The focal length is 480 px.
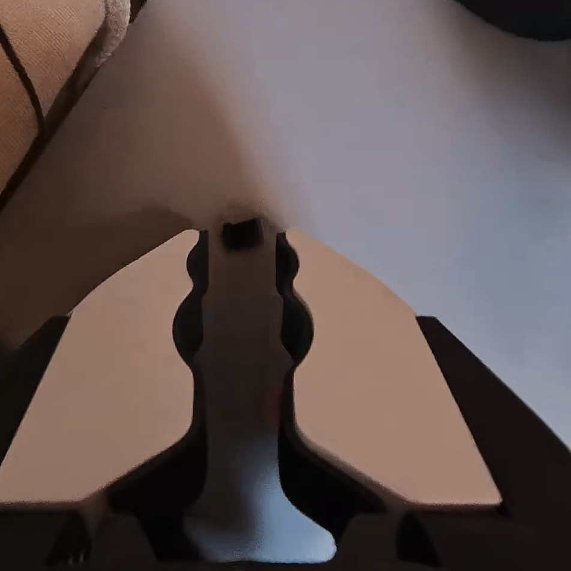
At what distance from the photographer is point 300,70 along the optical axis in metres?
0.164

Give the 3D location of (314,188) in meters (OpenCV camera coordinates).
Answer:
(0.009, -0.033, 0.160)

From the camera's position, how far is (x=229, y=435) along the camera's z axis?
0.150 metres

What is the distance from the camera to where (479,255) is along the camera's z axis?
0.165 meters

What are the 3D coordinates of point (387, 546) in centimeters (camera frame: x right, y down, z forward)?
(1.2, 3.1, 6.0)

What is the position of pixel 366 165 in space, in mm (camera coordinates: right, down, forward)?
(27, -40, 163)

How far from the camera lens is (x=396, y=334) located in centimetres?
9.3

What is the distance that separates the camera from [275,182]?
15.9 cm

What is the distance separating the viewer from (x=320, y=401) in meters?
0.079

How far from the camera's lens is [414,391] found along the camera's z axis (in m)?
0.081

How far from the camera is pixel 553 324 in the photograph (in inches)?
6.51

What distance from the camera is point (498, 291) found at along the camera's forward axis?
0.164m
